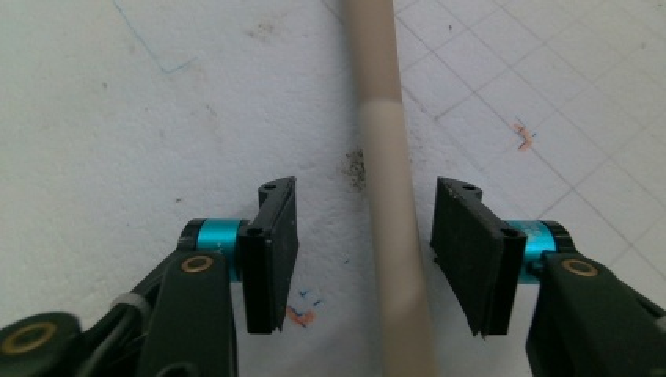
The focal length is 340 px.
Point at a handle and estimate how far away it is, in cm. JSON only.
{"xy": [393, 236], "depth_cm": 9.2}
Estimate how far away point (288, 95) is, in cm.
12.9
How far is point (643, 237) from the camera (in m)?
0.110
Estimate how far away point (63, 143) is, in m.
0.123
